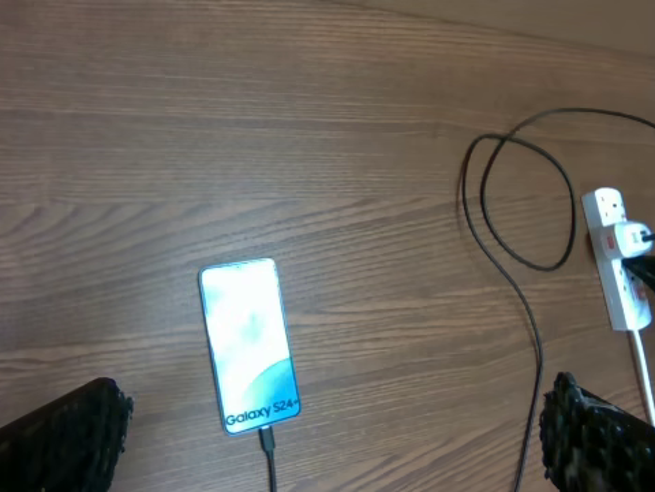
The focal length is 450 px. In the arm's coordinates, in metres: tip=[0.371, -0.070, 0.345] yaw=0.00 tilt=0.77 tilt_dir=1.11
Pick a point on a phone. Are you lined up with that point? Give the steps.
Phone: pixel (244, 313)
Spot straight below the gripper: (187, 358)
Error right in the picture ≈ 0.049 m
Error up in the picture ≈ 0.043 m
Picture right, in the arm's axes = (cos(yaw), sin(yaw)) = (cos(0.00), sin(0.00)) = (1.000, 0.000)
Picture up, in the arm's axes = (-sin(yaw), cos(yaw)) = (0.000, 1.000)
Move = error right · picture right + error up · picture up = 0.049 · (1.000, 0.000) + 0.043 · (0.000, 1.000) = (0.049, 0.043) m
New position = tip + move = (0.371, -0.070) + (0.049, 0.043) = (0.420, -0.027) m
Distance to move = √(0.049² + 0.043²) = 0.065 m
Lined up (within 0.02 m)? 0.065 ≥ 0.02, so no
